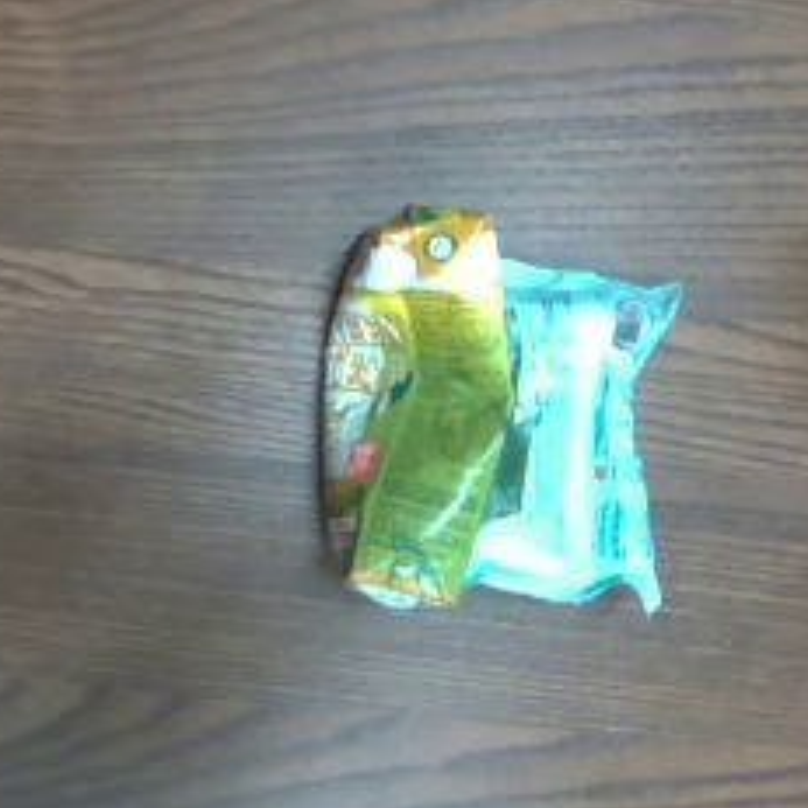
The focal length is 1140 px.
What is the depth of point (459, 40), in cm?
44.3
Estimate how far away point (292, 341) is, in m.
0.436
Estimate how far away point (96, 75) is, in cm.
43.9
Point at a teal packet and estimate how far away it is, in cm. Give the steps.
Position in the image: (568, 540)
Edge pixels: (563, 599), (596, 279)
Span in pixels = √((596 - 563)² + (599 - 279)²) = 322 px
Actual span ≈ 11.7 cm
Distance = focal length · actual span / span in pixels = 1140 · 11.7 / 322 = 41.4 cm
